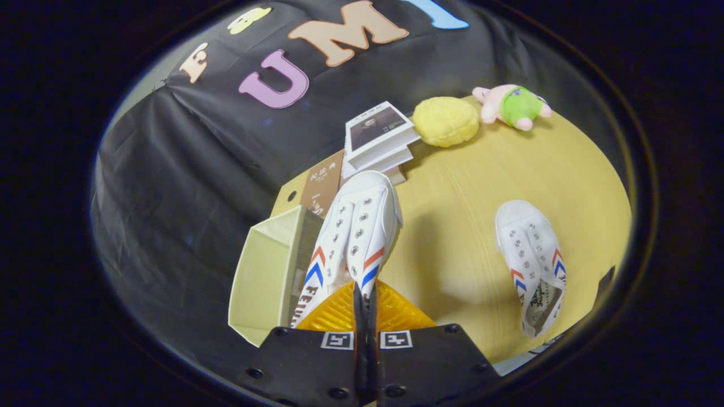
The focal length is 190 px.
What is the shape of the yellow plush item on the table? Rounded, like an oval
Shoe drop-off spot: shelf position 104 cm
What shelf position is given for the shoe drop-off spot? The shelf position given is 104 cm.
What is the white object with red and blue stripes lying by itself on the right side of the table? It is a white sneaker.
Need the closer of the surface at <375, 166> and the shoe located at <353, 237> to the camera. the shoe located at <353, 237>
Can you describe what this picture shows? A gripper holds a white sneaker over a wooden table, with another sneaker, plush toys and boxes around it and colorful letters on a black cloth behind.
